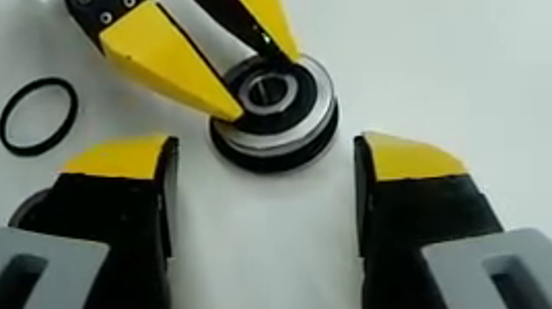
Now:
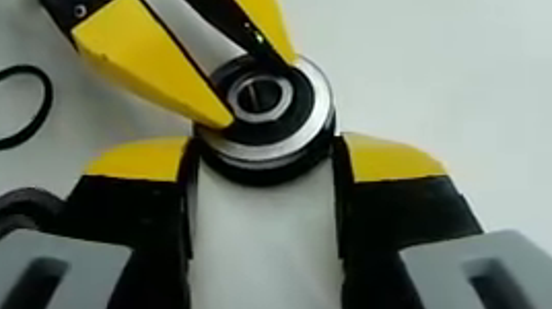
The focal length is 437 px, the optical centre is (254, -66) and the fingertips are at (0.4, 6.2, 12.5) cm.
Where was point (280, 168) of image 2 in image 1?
[286, 155]
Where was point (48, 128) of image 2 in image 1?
[75, 134]
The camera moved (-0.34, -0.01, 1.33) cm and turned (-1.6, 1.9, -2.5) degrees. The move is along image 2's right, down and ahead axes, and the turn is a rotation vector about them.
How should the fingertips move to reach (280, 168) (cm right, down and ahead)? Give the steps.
Same point in image 1: (286, 155)
Lens distortion: significant, but it mostly cancels in the depth
Without the rotation = (286, 155) rotated by (1.6, -1.9, 2.5) degrees = (262, 140)
Disparity in y = 140 - 168 = -28 px
Pixels from centre = 140 - (-66) = 206 px
Depth = (focal length * move down - pixels from centre * move ahead) / disparity = (437 * (-0.01) - 206 * 1.33) / (-28) = (-4.37 - 273.98) / (-28) = -278.35 / (-28) = 9.9 cm
Right of the camera ≈ 0.7 cm
Down from the camera ≈ 5.9 cm
Offset = (right, down, depth) - fingertips = (0.7, 5.9, 9.9) - (0.4, 6.2, 12.5) = (0.3, -0.3, -2.6) cm
Would closing now pinch that exact spot? maybe
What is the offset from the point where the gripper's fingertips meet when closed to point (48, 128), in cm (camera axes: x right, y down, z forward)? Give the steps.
Same point in image 1: (75, 134)
Lens distortion: too large to triangulate
Depth by eye ≈ 14.2 cm
Right of the camera ≈ -7.9 cm
Down from the camera ≈ 7.4 cm
Offset = (right, down, depth) - fingertips = (-7.9, 7.4, 14.2) - (0.4, 6.2, 12.5) = (-8.3, 1.2, 1.7) cm
Would closing now pinch that exact spot? no
